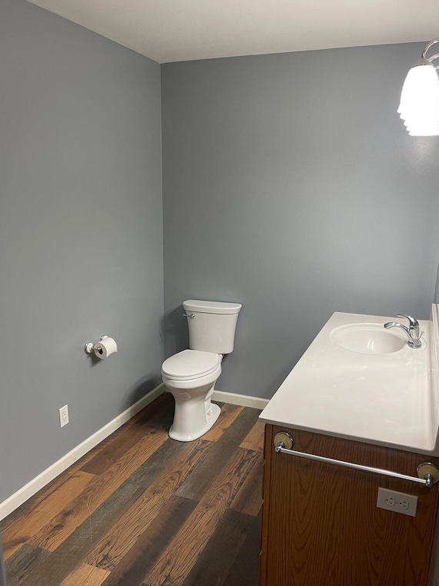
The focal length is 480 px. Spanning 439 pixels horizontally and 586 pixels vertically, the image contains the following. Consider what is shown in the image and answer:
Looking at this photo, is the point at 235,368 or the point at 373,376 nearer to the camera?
the point at 373,376

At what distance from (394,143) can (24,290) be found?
222 centimetres

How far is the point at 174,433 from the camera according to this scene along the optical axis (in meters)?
3.10

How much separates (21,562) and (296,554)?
123cm

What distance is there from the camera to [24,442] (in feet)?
7.95

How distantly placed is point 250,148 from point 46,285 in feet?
5.30

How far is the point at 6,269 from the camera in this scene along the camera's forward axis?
2.23 m

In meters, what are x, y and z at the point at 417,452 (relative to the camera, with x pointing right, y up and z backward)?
(0.56, -0.45, -1.36)

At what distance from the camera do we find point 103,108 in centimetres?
282

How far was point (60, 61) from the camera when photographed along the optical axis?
8.09 feet

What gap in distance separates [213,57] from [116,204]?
45.7 inches

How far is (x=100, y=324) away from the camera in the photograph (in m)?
2.95

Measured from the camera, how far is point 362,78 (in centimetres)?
290

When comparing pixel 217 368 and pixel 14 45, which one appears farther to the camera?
pixel 217 368

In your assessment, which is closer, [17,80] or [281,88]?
[17,80]

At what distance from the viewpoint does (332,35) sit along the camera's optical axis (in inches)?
106

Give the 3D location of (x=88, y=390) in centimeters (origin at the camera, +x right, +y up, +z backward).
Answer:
(-78, -58, -288)

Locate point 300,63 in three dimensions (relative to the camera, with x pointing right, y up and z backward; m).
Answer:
(0.50, 1.41, -3.01)

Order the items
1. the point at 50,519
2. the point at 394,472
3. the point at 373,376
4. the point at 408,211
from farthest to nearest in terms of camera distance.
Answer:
1. the point at 408,211
2. the point at 50,519
3. the point at 373,376
4. the point at 394,472

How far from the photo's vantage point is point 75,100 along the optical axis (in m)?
2.59

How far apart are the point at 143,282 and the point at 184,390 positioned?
2.84ft

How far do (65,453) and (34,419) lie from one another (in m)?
0.37

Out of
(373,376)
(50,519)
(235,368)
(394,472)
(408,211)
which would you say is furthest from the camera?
(235,368)
